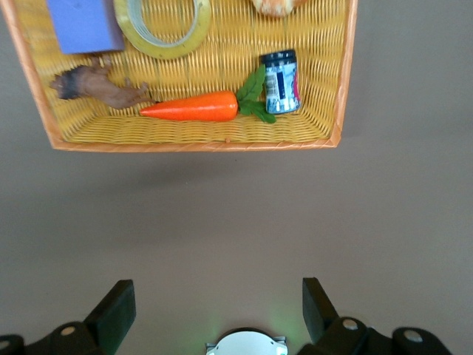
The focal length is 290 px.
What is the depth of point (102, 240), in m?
0.52
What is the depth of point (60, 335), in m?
0.10
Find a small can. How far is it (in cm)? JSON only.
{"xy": [283, 100], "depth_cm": 37.9}
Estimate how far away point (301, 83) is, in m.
0.42
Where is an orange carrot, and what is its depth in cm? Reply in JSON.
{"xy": [217, 106], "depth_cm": 39.4}
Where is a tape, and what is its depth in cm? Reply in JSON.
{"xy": [128, 14], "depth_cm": 33.4}
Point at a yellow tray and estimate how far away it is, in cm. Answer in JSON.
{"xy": [319, 29], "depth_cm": 37.4}
